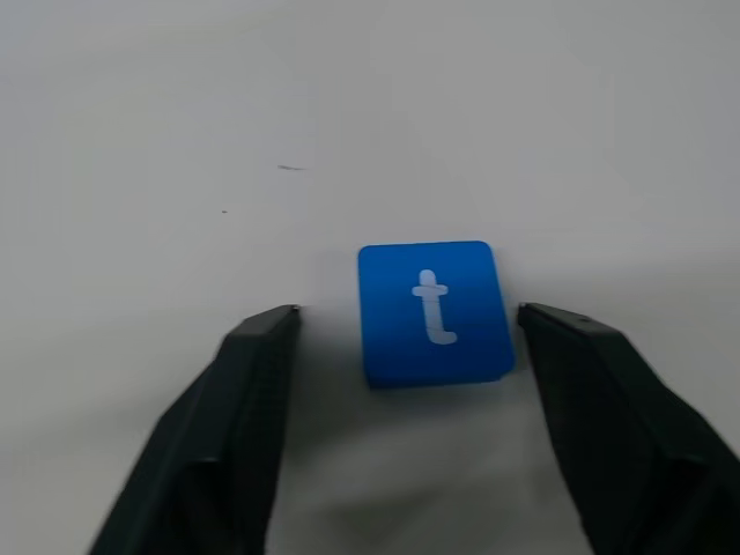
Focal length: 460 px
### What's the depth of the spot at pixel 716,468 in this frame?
2.3 in

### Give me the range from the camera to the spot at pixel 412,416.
3.9 in

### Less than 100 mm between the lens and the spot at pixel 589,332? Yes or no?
yes

